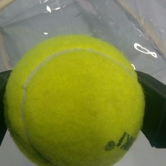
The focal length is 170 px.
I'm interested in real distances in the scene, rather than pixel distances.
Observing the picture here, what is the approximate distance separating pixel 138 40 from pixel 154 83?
22.4 cm

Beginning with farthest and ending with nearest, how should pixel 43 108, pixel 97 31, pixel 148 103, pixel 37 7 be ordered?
pixel 37 7, pixel 97 31, pixel 148 103, pixel 43 108

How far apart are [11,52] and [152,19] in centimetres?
25.6

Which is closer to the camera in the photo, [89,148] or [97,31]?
[89,148]

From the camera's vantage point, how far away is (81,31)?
303 millimetres

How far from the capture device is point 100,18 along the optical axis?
0.315m

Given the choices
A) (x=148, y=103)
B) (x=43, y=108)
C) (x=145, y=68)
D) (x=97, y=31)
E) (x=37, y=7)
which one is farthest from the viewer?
(x=37, y=7)

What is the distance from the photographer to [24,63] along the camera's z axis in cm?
5.8

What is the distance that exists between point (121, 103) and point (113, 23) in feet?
0.928

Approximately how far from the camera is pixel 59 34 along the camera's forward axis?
30.0 cm

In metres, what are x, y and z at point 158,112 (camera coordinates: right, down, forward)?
(0.034, 0.013, 0.081)

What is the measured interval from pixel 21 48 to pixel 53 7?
0.360 feet

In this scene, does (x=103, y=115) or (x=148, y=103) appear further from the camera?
(x=148, y=103)

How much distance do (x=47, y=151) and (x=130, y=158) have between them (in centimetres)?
19.8

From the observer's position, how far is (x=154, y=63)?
28.1 centimetres

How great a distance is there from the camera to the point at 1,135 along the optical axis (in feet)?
0.243

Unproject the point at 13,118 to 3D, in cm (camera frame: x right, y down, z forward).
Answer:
(-2.5, 1.3, 5.7)

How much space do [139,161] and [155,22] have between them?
228mm

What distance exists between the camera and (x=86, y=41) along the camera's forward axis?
61 millimetres

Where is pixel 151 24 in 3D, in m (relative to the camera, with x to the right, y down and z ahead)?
(0.115, -0.100, 0.306)

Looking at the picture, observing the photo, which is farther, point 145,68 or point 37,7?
point 37,7

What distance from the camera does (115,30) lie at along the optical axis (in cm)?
30.4

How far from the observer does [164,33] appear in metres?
0.298
